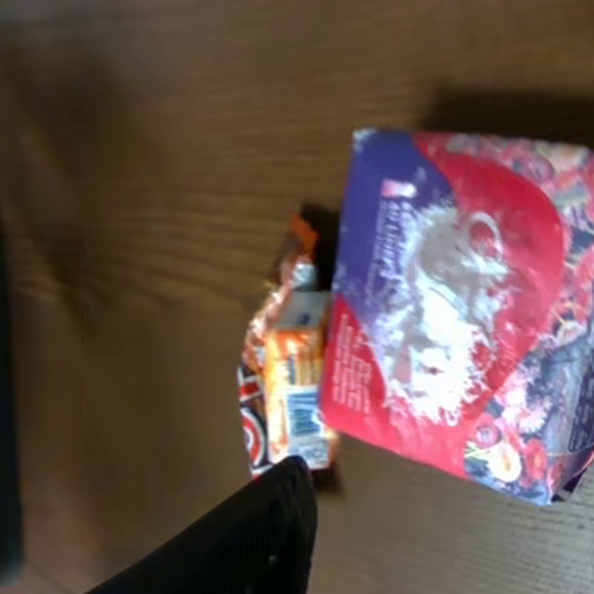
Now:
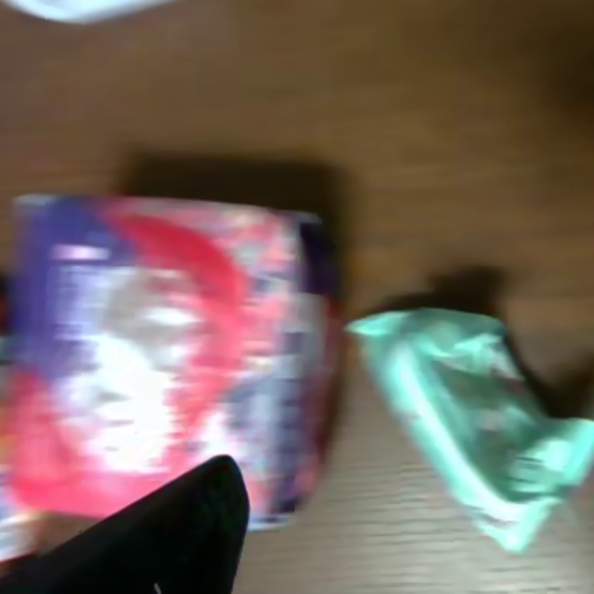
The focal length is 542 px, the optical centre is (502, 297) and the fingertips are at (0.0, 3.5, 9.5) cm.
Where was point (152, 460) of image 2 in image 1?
[451, 412]
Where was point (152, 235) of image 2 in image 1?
[473, 174]
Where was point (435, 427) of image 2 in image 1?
out of view
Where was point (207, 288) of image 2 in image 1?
[522, 237]
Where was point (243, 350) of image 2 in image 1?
[555, 311]
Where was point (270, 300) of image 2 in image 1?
[587, 256]
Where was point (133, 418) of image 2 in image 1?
[441, 367]
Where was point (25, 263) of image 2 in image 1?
[355, 197]
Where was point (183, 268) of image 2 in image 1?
[501, 213]
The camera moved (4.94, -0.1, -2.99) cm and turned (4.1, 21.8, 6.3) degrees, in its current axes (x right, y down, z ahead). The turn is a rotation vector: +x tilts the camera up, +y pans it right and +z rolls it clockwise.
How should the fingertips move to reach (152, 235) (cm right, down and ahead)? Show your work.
In image 1: (473, 174)
Lens distortion: small
With the camera's turn undone = (473, 174) rotated by (-4.1, -21.8, -6.3) degrees = (240, 220)
Shift in x = 240 − 152 = 88 px
Pixels from centre = 240 − 502 = -262 px
Depth = (focal length × move right − pixels from centre × move ahead) ÷ shift = (542 × 4.94 − (-262) × (-2.99)) ÷ 88 = (2677.48 − 783.38) ÷ 88 = 1894.1 ÷ 88 = 21.5 cm
Right of the camera ≈ -14.0 cm
Down from the camera ≈ -2.5 cm
Offset = (right, down, depth) − fingertips = (-14.0, -2.5, 21.5) − (0.0, 3.5, 9.5) = (-14.0, -6.0, 12.0) cm
Between the fingers? no
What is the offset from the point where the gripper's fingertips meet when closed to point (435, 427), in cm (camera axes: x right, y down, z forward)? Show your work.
In image 1: out of view, so can't triangulate
Depth by eye ≈ 21.2 cm
Right of the camera = (x − centre x) × depth ÷ focal length = (435 − 502) × 21.2 ÷ 542 = -2.6 cm
Down from the camera = (y − centre y) × depth ÷ focal length = (427 − 297) × 21.2 ÷ 542 = 5.1 cm
Offset = (right, down, depth) − fingertips = (-2.6, 5.1, 21.2) − (0.0, 3.5, 9.5) = (-2.6, 1.6, 11.7) cm
Between the fingers? no
